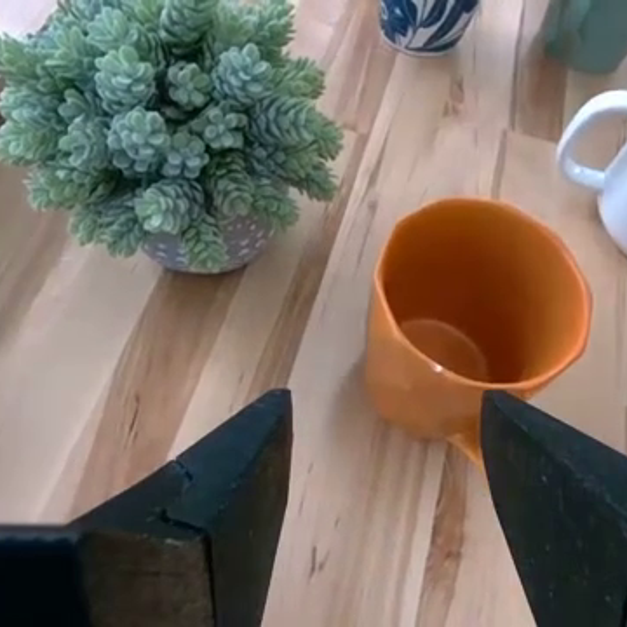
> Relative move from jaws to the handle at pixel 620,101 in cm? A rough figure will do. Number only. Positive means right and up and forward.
(14, 6, 24)
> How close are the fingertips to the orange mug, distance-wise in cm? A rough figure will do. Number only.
19
